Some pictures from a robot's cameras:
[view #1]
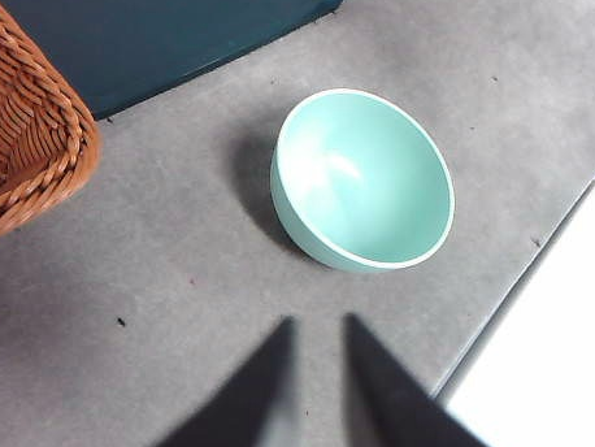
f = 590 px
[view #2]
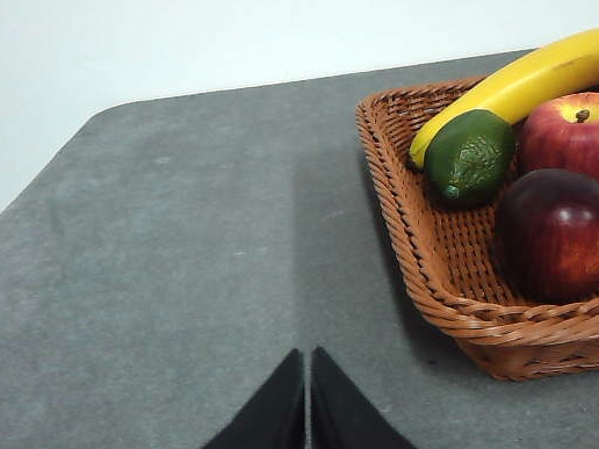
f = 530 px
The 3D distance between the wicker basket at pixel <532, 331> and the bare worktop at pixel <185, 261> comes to 24.5cm.
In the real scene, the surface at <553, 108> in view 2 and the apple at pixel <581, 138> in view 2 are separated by 3.6cm, point to point.
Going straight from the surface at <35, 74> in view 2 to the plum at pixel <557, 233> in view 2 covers 67.4cm.
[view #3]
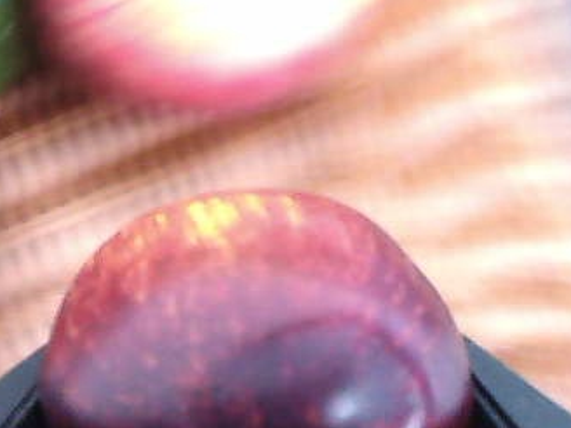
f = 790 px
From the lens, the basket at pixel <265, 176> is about 23.2cm away.
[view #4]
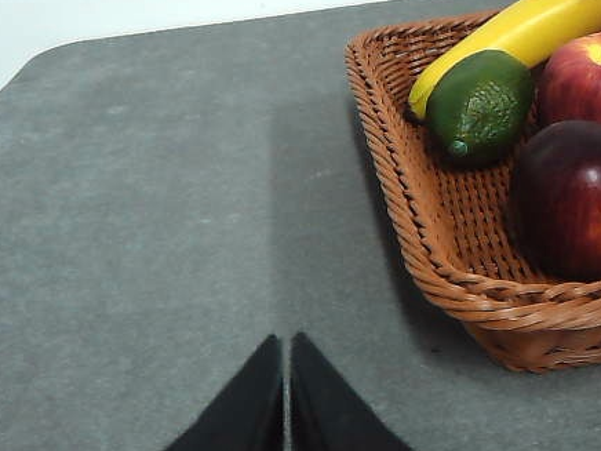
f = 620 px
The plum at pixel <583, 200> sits 25.7cm from the camera.
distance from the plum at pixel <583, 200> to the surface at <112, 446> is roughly 21.3cm
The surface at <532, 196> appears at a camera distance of 27.6cm.
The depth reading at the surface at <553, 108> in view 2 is 33.1cm.
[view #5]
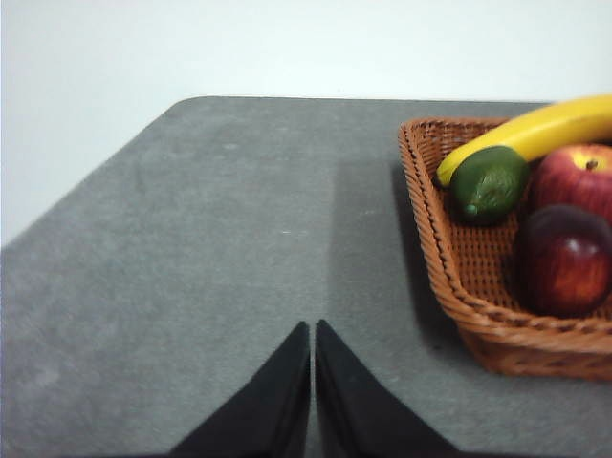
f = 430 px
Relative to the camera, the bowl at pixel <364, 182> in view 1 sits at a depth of 41.6cm.
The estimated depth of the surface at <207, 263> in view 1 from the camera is 34.8cm.
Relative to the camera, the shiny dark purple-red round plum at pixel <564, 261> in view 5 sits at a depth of 25.0cm.
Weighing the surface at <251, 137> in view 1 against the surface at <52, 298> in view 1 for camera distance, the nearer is the surface at <52, 298> in view 1.
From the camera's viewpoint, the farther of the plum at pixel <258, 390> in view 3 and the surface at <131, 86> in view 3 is the surface at <131, 86> in view 3.
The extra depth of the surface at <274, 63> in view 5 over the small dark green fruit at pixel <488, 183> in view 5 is 34.2cm.
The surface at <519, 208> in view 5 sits 37.2cm from the camera.
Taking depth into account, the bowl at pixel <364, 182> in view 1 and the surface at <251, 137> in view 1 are 8.6cm apart.
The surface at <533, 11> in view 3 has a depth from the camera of 21.7cm.
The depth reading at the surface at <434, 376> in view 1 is 38.2cm.
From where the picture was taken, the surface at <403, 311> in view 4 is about 29.5cm away.
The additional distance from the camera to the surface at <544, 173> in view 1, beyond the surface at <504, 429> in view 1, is 12.0cm.
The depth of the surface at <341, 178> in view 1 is 41.5cm.
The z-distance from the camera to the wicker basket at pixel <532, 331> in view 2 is 19.9cm.
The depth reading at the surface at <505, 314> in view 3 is 20.7cm.
